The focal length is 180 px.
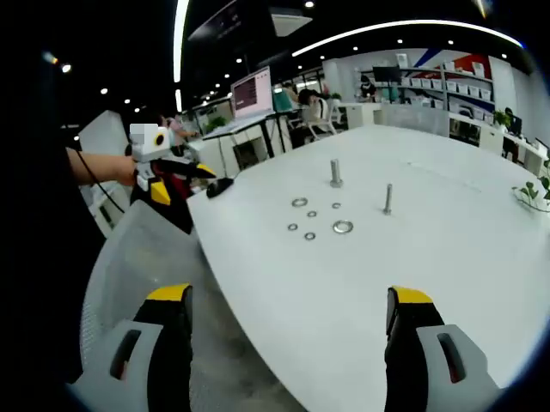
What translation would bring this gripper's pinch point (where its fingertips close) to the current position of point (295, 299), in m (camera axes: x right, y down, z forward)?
(0.013, 0.051, 0.086)

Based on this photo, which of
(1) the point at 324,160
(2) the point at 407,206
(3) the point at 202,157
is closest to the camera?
(2) the point at 407,206

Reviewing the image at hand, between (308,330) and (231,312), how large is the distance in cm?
10.4

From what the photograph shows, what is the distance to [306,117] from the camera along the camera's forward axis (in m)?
2.316

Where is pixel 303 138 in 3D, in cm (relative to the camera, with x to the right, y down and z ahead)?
(30.9, -100.1, 239.8)

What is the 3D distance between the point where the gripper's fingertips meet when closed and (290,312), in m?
0.096

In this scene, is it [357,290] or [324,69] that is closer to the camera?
[357,290]

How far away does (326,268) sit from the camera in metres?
0.241

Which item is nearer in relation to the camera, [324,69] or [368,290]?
[368,290]

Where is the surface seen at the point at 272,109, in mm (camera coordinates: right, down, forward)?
(-39, -447, 720)

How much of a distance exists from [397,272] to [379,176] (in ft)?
0.986

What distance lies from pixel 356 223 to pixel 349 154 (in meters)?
0.384

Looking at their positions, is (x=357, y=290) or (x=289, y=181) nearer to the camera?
(x=357, y=290)

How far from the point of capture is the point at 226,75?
338.6cm

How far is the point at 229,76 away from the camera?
3.434 metres

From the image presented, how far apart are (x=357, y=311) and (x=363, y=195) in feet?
0.855

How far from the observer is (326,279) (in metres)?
0.227

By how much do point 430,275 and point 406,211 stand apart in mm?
149

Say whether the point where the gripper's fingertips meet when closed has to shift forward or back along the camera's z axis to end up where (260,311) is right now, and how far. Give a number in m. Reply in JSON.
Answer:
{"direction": "forward", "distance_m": 0.081}

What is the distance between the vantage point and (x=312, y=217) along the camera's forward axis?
13.69 inches

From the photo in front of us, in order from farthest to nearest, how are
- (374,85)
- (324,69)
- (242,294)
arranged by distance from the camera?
(324,69), (374,85), (242,294)

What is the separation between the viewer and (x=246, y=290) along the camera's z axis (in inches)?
9.40

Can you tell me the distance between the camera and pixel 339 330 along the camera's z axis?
0.162 m

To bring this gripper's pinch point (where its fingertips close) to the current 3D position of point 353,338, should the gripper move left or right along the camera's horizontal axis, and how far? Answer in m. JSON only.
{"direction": "right", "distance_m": 0.073}

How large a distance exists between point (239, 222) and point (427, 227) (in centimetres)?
37.6

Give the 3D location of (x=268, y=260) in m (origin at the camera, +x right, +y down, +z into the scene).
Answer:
(-0.021, 0.079, 0.280)

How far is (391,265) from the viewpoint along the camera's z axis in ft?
0.692
